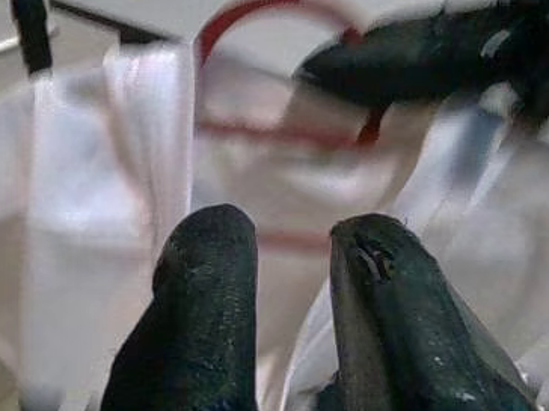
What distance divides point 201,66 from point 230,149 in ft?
0.127

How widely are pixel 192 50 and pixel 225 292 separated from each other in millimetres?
195

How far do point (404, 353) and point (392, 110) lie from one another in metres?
0.195

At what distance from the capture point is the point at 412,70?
22.5 centimetres

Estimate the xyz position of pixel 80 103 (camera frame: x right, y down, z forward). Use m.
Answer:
(-0.087, -0.046, 0.269)

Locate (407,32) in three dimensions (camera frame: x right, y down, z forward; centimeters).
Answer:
(4.9, -6.5, 22.9)

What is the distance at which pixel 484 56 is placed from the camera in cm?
21.5

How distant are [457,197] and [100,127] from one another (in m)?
0.156

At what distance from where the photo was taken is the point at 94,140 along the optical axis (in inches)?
10.73

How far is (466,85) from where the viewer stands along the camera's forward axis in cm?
22.5

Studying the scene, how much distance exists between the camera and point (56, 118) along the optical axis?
271 mm

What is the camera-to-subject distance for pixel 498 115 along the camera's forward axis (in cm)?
24.1

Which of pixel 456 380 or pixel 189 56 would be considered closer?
pixel 456 380

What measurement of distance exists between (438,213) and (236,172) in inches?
3.47

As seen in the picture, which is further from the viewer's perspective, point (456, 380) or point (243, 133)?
point (243, 133)

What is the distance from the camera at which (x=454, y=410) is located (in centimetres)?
6.0

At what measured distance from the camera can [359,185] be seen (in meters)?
0.263

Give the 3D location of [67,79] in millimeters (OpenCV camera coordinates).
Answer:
(-92, -57, 267)

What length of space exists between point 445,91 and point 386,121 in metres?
0.032

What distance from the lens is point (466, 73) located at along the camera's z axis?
22.1 cm
